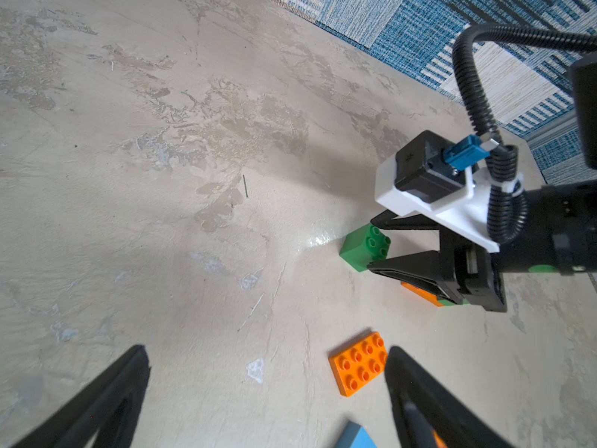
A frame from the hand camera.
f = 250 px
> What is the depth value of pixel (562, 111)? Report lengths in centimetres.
approximately 69.8 centimeters
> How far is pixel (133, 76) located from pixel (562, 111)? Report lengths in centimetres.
approximately 94.7 centimeters
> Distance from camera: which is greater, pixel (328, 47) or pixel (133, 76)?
pixel (328, 47)
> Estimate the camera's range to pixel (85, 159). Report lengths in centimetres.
approximately 20.0 centimeters
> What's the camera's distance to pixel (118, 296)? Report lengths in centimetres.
approximately 18.0 centimeters
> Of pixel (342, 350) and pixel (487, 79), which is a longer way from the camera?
pixel (487, 79)
